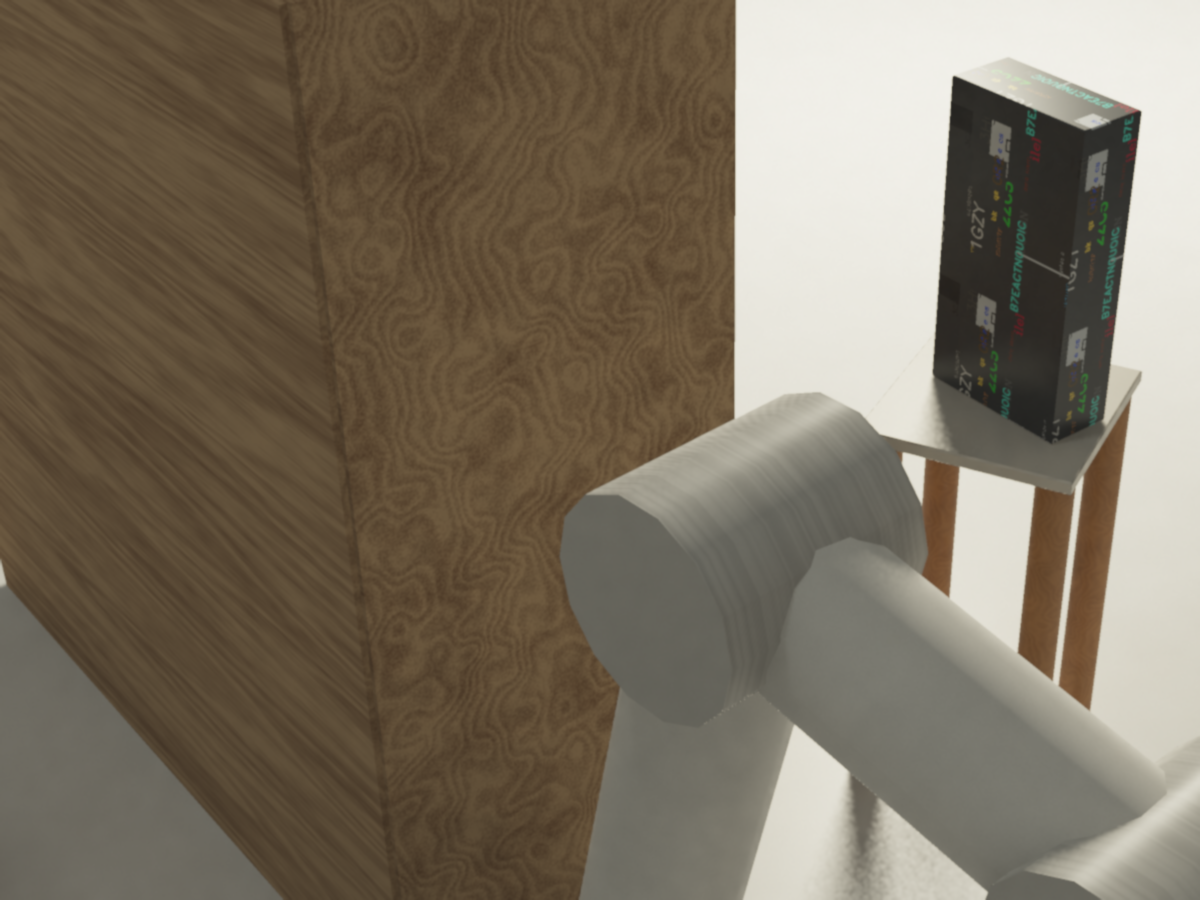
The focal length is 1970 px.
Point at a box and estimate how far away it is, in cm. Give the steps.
Position in the image: (1033, 244)
Endpoints: (1007, 418), (1049, 73)
Apparent span = √((1049 - 1007)² + (418 - 73)²) = 348 px
Actual span ≈ 18.1 cm
Depth = focal length × actual span / apparent span = 1970 × 18.1 / 348 = 102.5 cm
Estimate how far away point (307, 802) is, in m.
1.008
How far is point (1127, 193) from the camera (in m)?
0.967
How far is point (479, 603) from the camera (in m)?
0.904
